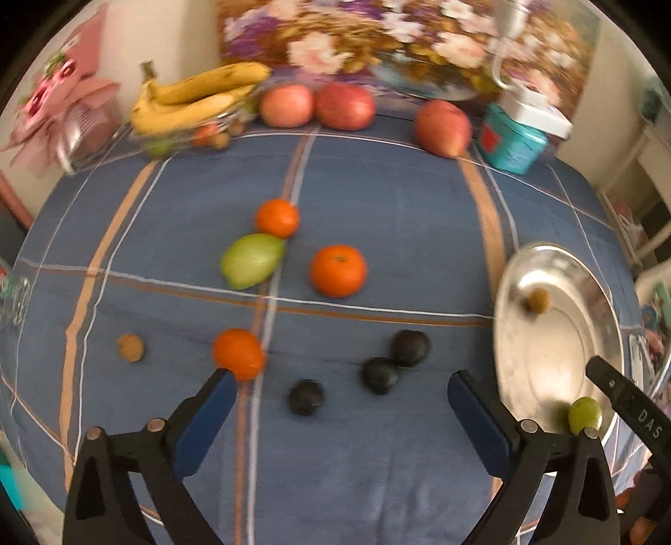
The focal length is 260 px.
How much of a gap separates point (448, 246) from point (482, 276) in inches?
1.67

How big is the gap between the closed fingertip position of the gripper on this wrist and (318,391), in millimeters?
38

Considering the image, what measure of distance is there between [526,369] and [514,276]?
0.085 metres

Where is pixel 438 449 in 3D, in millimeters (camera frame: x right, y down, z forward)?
(73, 115, 156)

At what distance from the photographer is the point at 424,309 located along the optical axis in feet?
0.653

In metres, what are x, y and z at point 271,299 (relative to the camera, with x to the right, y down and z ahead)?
(-0.053, 0.004, 0.196)

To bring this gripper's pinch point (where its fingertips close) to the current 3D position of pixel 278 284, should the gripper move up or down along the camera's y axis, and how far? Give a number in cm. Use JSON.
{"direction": "up", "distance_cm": 4.2}

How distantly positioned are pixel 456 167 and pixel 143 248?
0.372 m

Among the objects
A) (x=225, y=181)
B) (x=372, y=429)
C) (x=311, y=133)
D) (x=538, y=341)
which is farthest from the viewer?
(x=311, y=133)

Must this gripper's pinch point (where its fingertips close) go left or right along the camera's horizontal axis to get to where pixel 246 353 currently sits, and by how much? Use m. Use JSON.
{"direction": "left", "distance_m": 0.058}

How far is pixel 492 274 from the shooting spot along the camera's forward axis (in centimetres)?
21.4

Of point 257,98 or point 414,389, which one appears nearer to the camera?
point 414,389

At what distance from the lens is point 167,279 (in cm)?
19.6

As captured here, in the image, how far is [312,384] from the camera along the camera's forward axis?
158 millimetres

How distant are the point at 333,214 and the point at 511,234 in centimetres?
19.2

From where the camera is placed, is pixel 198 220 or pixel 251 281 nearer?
pixel 251 281

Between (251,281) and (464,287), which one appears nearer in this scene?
(251,281)

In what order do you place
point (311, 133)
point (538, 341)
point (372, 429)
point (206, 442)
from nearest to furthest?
point (206, 442)
point (372, 429)
point (538, 341)
point (311, 133)

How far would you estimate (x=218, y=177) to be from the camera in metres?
0.246

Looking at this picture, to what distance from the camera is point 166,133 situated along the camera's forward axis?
0.732 feet

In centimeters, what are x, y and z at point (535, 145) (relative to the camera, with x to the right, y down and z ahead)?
(27.2, -20.7, 23.5)

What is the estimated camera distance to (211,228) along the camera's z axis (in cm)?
21.8

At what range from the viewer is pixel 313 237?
0.720 feet

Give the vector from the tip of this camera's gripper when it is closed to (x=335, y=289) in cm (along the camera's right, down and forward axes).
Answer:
(-0.2, -3.8, 5.1)

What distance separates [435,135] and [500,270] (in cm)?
17.7

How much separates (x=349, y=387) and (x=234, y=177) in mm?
241

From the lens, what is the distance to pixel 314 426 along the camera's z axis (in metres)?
0.161
